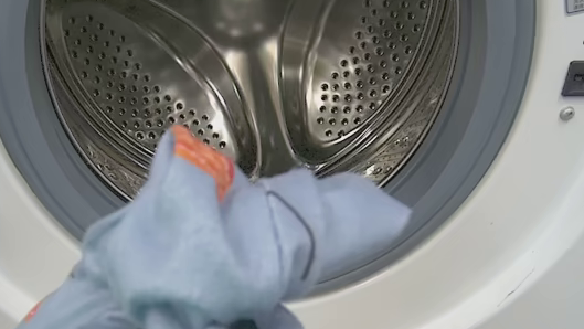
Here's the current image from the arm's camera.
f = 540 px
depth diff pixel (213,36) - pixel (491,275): 22.8 cm
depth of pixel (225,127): 66.8 cm
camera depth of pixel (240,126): 67.1 cm
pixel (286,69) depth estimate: 65.1 cm
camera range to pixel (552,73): 34.7 cm
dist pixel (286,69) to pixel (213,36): 9.2 cm
